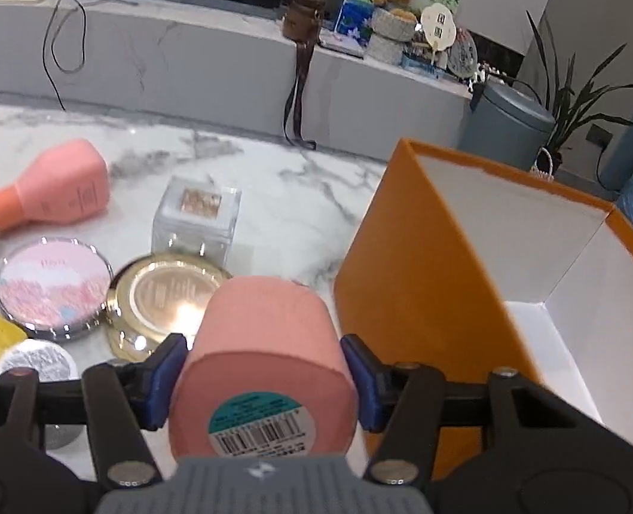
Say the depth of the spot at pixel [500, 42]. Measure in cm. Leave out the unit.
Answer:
145.2
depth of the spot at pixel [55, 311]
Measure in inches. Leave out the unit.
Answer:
8.1
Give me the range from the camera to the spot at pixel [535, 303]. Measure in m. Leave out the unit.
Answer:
0.369
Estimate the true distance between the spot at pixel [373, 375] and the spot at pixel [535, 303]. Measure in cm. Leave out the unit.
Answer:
31.9
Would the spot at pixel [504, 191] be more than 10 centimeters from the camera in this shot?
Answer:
yes
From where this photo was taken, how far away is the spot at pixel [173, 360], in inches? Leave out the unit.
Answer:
4.4
